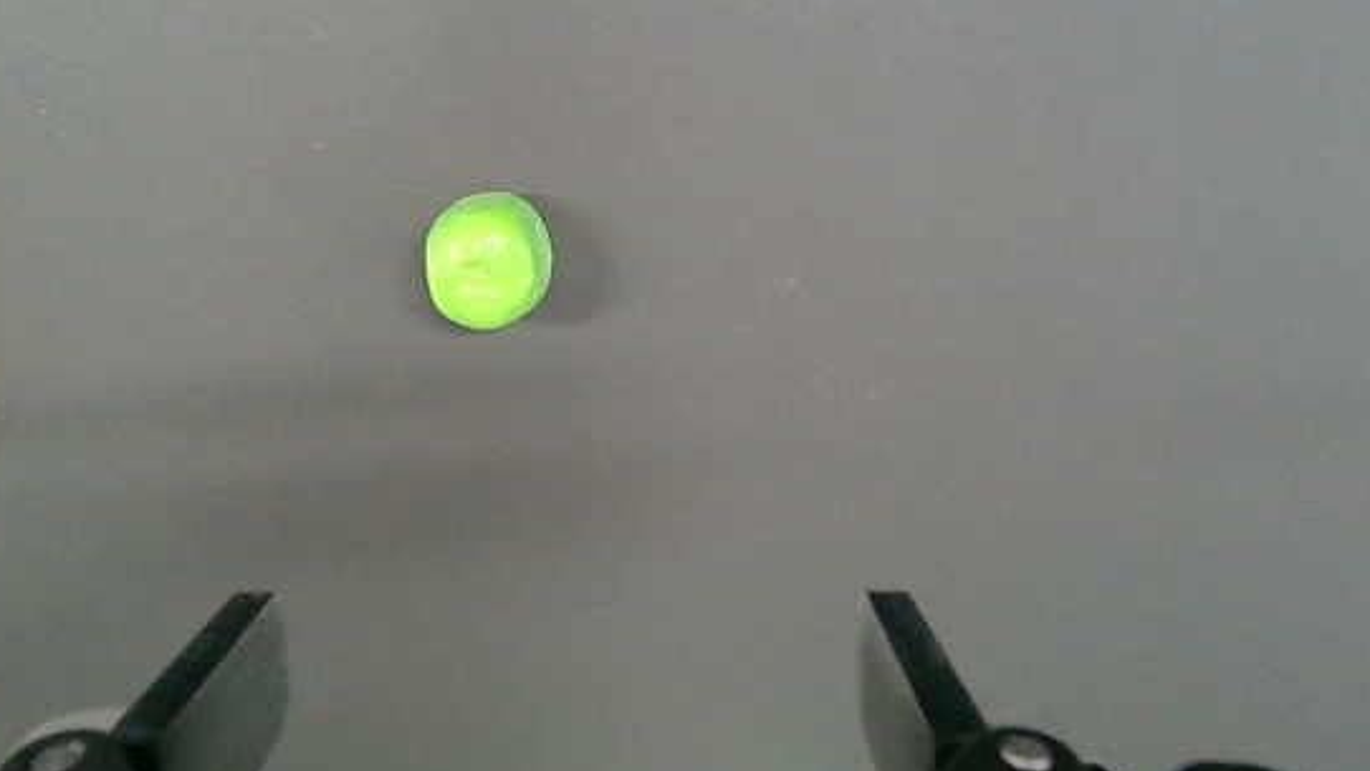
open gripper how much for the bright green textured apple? approx. 7.1 cm
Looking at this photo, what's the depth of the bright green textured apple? approx. 51.2 cm
